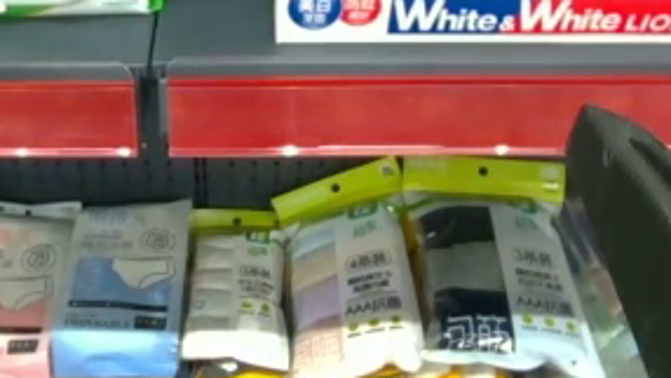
Camera-to-spot at (242, 278) range (centimeters)?

Somewhere near 76.4 cm.

Camera-to-spot at (249, 22) range (centimeters)?

Somewhere near 40.0 cm.

Camera-to-spot at (64, 275) range (centimeters)?

Somewhere near 73.1 cm.

Camera-to-spot at (655, 50) range (centimeters)?

Somewhere near 41.5 cm.

Camera-to-spot at (45, 15) range (centimeters)?

Somewhere near 39.1 cm.

Camera-to-spot at (313, 207) range (centimeters)?

Somewhere near 82.0 cm.

How far away from the viewer does the spot at (428, 139) sit (centimeters)?

38.9 cm.

